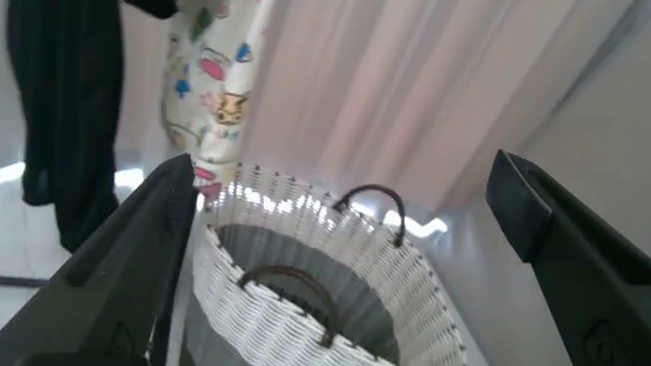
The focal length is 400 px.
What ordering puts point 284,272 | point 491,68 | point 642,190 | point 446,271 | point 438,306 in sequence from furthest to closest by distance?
point 446,271
point 491,68
point 642,190
point 284,272
point 438,306

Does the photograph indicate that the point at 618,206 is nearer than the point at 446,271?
Yes

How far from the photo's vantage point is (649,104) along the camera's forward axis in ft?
3.483

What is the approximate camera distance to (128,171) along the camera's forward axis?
1.229 meters

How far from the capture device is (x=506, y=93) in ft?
4.345

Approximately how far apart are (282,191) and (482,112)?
0.869 m

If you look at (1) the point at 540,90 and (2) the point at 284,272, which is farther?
(1) the point at 540,90

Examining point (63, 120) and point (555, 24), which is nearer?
point (63, 120)

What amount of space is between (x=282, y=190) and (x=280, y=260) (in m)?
0.178

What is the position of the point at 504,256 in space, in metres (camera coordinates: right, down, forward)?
(0.592, 0.243, 1.328)

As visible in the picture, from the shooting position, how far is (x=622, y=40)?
1165mm

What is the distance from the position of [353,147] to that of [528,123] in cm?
62.9

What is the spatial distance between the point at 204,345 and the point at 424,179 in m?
1.085

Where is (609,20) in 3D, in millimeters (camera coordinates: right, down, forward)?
(857, -491, 1197)

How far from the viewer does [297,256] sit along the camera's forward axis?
89.6 centimetres

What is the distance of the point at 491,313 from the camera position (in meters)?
1.327

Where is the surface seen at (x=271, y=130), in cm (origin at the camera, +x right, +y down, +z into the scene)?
(-17.2, -17.3, 127.7)

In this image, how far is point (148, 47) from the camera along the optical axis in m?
1.028

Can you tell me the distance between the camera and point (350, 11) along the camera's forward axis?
109.6 cm

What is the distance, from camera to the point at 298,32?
3.584ft

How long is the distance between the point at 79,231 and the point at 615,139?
1304 millimetres

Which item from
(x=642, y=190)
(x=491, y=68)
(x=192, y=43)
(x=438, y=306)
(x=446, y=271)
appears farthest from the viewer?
(x=446, y=271)

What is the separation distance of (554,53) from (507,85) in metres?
0.162
